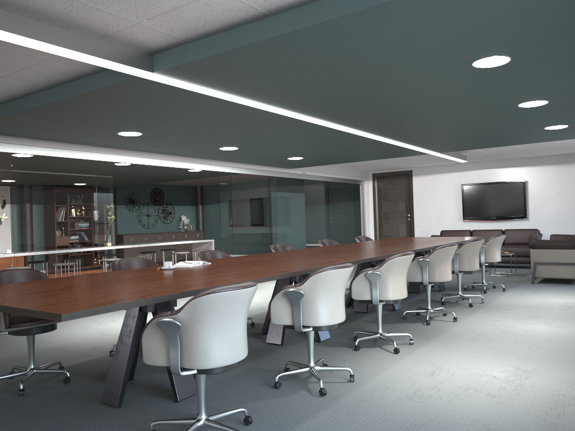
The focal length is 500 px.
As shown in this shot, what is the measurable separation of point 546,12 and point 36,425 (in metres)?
3.37

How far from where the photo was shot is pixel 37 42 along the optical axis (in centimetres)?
262

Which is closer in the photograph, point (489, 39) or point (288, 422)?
point (288, 422)

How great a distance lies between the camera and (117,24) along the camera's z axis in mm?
2848

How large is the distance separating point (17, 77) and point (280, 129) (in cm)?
255

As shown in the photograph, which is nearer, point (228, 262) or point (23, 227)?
point (228, 262)

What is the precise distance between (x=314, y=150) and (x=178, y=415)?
4.96m

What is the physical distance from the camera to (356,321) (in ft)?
16.5

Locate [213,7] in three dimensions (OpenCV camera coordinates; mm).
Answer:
(-394, -1111, 2660)

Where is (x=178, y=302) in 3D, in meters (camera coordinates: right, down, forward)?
(-1.44, 1.16, 6.60)

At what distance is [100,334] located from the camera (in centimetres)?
483

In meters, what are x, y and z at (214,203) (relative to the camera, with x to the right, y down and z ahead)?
(-2.26, -0.38, 15.48)

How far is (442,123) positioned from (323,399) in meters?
3.52

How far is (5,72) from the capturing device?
11.9ft

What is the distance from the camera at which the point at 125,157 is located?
21.7ft

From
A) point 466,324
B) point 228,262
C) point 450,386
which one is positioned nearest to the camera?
point 450,386

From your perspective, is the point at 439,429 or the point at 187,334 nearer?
the point at 187,334

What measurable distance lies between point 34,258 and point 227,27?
13.0 feet

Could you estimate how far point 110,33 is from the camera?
2.97m

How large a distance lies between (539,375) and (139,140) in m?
4.65

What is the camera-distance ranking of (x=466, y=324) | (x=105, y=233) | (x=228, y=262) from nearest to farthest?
(x=228, y=262) < (x=466, y=324) < (x=105, y=233)

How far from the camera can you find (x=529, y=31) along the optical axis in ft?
8.94

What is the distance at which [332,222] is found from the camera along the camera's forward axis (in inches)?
435
